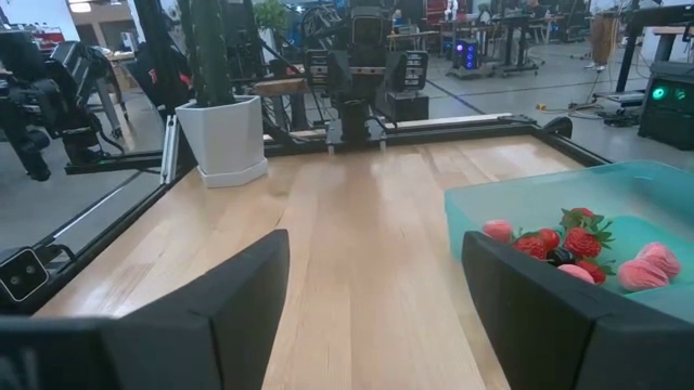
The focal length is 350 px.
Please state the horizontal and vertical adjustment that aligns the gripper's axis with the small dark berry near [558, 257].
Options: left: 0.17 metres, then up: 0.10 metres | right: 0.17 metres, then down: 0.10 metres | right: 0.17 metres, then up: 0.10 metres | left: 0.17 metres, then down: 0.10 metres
right: 0.17 metres, then down: 0.10 metres
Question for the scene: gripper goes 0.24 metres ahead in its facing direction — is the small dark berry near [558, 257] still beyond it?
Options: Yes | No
No
